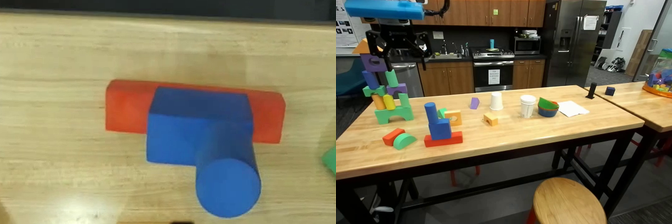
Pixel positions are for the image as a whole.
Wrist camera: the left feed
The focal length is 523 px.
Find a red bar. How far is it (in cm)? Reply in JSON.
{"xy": [127, 107], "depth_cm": 42.3}
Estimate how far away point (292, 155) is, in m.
0.494
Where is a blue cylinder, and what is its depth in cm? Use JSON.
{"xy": [227, 187], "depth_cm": 29.3}
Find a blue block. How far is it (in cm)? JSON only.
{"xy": [171, 135], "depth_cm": 36.4}
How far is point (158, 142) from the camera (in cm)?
36.6
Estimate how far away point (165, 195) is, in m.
0.508
